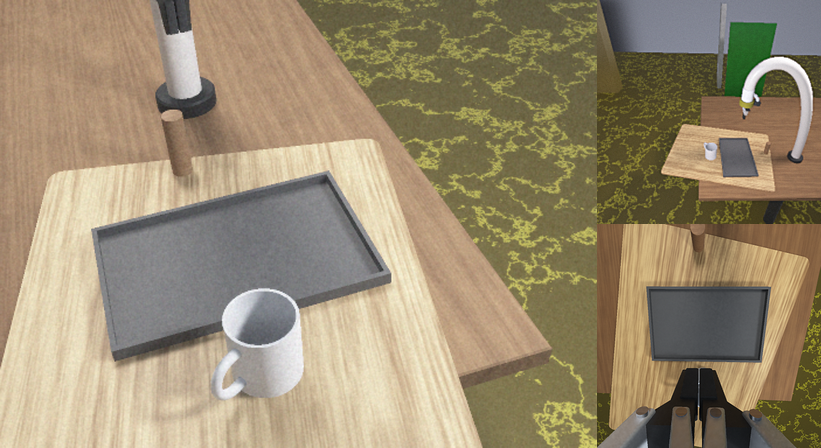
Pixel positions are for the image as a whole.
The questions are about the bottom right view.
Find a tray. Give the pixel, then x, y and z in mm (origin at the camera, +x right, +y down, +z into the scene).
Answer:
(707, 323), at (-4, -34, 368)

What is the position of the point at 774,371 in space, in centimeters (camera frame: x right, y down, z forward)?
(18.7, 10.3, 41.9)

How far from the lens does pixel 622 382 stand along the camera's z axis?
1.308 feet

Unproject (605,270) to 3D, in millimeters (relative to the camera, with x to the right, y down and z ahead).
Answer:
(-261, -165, 327)

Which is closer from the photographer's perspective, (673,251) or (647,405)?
(673,251)

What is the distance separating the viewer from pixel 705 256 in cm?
33.3

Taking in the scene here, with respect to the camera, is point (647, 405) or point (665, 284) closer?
point (665, 284)

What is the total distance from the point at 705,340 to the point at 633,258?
27.2 centimetres

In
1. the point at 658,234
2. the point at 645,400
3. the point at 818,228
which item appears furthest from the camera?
the point at 645,400

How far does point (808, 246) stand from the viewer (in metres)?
0.34

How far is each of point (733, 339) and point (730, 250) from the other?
21.8 cm

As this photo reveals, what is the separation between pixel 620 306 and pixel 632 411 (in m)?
0.33

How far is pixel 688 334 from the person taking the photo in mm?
372

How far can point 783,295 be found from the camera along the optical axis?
36.6 centimetres

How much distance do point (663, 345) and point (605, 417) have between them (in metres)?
1.58

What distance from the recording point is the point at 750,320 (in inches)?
14.70

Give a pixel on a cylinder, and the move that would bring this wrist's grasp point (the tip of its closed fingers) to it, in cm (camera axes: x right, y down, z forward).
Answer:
(697, 236), offset (-1.4, -20.9, 15.6)

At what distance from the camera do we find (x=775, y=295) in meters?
0.36

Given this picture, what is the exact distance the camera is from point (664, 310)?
0.35m
